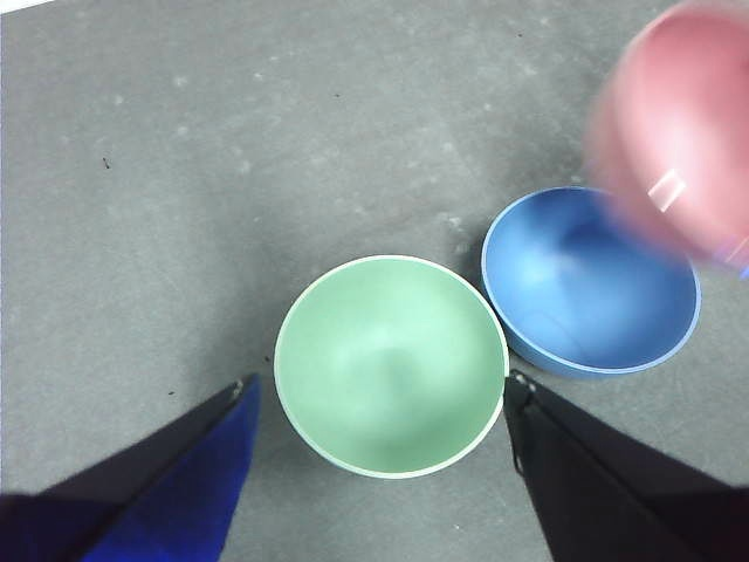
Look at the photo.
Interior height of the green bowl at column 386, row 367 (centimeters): 6.8
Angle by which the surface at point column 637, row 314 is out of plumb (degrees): 32
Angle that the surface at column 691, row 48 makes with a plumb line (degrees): 20
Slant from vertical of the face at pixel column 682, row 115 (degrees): 53
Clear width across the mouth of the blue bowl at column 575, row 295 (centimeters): 13.9
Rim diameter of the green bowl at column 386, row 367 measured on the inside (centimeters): 14.0
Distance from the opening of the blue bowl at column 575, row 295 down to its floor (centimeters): 6.7
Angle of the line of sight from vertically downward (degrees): 30
